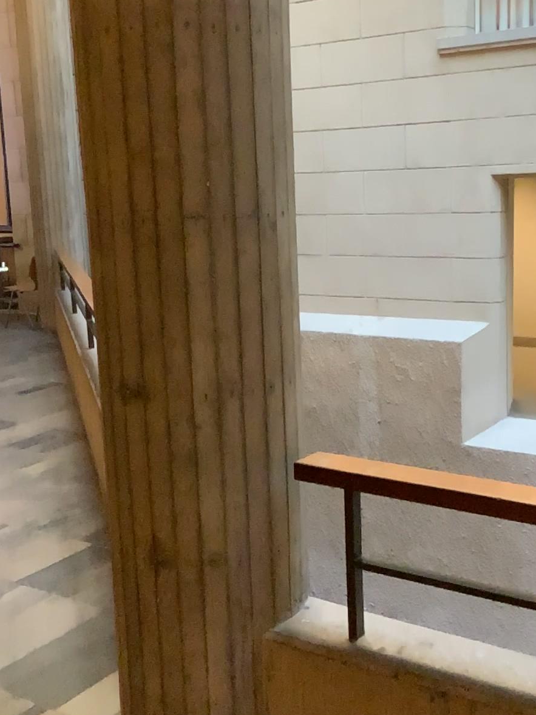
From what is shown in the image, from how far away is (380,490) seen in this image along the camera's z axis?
2.34m

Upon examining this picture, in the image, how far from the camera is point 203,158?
7.34 ft

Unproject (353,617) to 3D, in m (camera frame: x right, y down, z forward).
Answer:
(0.21, 0.65, 2.45)

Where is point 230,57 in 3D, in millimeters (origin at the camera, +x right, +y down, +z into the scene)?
(-86, -691, 2207)

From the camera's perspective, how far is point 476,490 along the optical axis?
7.21 feet

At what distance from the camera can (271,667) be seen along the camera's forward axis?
252 cm

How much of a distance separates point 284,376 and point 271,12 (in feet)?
2.94

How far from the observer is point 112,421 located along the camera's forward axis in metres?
2.38

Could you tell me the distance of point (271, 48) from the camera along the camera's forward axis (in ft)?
7.69

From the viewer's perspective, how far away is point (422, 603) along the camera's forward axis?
8.16ft

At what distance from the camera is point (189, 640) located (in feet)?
8.14

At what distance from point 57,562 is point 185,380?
2075mm

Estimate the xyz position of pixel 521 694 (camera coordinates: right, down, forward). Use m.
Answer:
(0.56, 0.74, 2.14)

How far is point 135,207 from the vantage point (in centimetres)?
227

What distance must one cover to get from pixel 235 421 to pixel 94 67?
0.92 m

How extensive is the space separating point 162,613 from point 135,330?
734 millimetres
